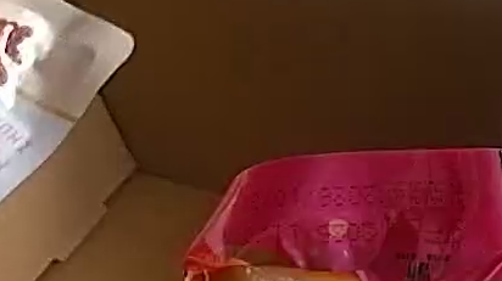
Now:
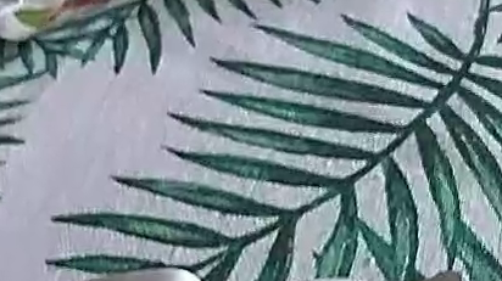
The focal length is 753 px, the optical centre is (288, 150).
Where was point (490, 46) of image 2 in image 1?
out of view
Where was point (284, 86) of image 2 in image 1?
out of view
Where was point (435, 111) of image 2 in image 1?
out of view
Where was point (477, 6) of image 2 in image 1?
out of view
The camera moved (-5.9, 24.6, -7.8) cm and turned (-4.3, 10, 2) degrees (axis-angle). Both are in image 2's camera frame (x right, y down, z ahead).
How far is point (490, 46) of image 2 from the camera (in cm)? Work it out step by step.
Match in image 1: out of view, so can't triangulate
Depth ~ 19.2 cm
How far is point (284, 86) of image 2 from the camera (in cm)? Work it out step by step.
Match in image 1: out of view, so can't triangulate
Depth ~ 18.6 cm
